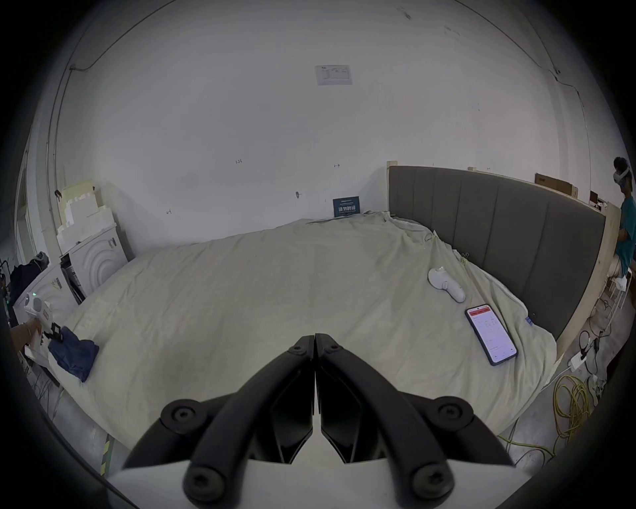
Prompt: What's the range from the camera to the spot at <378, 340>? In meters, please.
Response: 0.348 meters

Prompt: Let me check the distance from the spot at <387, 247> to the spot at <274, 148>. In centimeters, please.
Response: 88.4 centimeters

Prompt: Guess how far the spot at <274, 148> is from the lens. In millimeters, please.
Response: 1013 millimeters

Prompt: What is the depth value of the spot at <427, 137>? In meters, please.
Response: 1.022 meters

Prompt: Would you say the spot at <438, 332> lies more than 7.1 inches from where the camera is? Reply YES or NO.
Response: YES

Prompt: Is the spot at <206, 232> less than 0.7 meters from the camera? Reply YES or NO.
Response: NO

